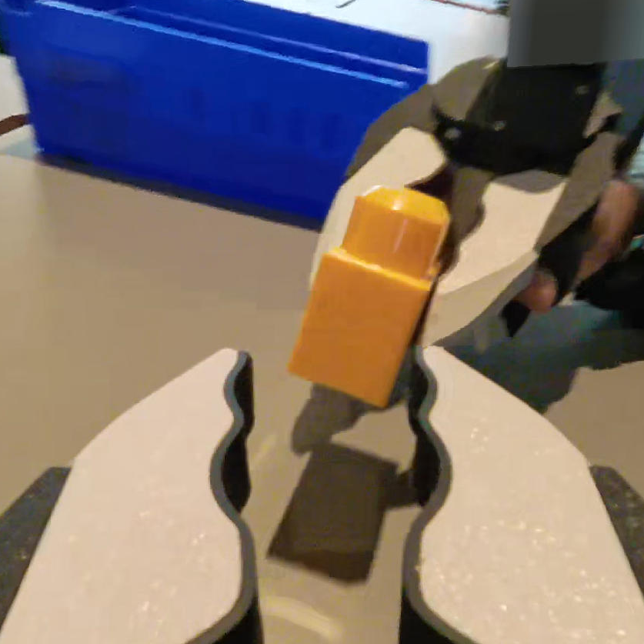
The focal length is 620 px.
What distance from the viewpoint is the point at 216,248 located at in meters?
0.410

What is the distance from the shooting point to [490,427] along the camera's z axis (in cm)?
10.2

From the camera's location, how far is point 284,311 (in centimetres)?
35.6

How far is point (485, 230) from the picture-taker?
0.233 m

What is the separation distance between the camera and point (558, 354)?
364 mm

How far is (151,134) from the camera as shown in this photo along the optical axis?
468 mm

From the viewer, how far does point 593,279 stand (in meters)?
0.368

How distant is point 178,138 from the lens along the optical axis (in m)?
0.464

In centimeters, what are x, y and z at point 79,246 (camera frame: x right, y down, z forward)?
(-14.3, -4.1, 38.1)

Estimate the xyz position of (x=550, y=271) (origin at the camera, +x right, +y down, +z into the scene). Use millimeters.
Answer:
(91, -18, 250)

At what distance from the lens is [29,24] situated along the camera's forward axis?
0.444 metres
